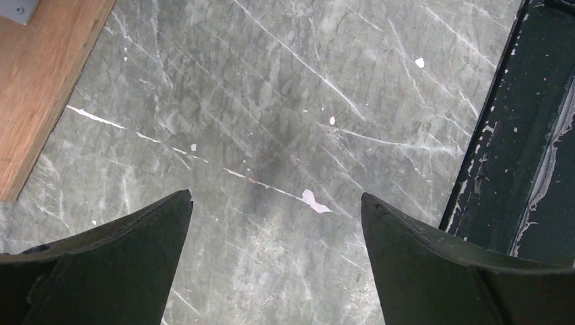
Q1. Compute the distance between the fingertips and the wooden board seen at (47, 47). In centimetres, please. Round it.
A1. 32 cm.

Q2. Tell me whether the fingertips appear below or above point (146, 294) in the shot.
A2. Above.

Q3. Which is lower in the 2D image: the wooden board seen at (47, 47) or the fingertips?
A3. The fingertips.

